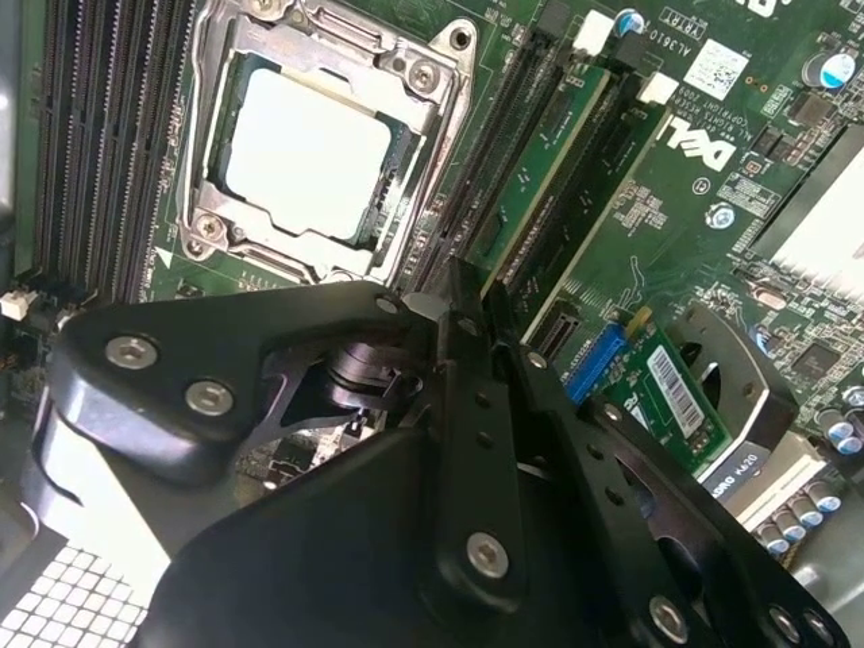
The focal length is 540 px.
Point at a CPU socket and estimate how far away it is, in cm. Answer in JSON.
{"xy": [328, 115], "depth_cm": 15.2}
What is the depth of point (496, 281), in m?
0.162
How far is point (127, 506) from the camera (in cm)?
6.7
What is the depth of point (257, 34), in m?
0.144
